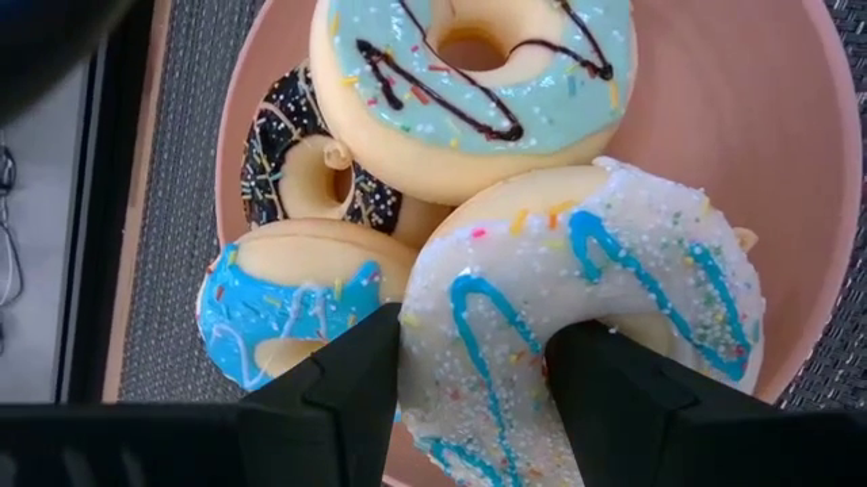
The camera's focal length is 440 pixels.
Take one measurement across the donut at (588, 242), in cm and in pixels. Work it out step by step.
True size ≈ 7.0 cm
Edge pixels: (401, 321), (762, 321)
Size in pixels = 762 - 401 = 361 px
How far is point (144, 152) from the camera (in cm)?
23.3
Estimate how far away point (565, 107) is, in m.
0.090
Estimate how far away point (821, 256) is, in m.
0.095
